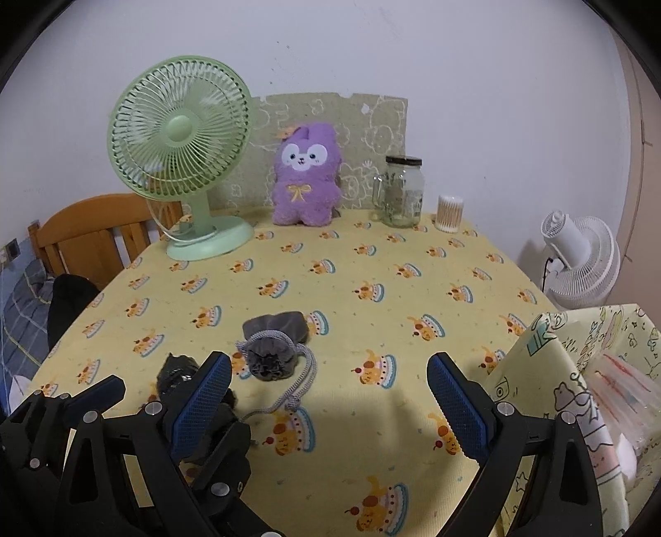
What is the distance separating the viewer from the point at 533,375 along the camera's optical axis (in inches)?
3.78

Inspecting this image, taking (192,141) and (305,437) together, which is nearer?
(305,437)

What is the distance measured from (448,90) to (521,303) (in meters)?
0.502

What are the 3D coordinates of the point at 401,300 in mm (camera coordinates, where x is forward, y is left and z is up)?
(286, -85, -19)

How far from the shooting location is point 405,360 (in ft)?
0.697

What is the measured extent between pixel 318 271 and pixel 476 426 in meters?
0.295

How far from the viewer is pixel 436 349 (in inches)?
8.69

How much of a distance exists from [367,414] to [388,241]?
0.322 metres

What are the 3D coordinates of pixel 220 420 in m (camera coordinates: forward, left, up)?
(0.120, 0.061, -0.077)

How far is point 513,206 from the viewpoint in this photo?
0.563m

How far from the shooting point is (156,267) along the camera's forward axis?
14.28 inches

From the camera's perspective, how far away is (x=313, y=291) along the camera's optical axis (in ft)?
0.996

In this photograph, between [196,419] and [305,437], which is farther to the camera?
[305,437]

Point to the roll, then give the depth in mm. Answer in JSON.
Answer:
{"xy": [175, 372], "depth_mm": 153}

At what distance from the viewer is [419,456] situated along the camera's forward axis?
13.7cm

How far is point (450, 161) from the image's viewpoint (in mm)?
516

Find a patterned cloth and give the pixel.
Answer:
(578, 372)

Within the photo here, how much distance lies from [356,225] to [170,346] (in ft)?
1.288
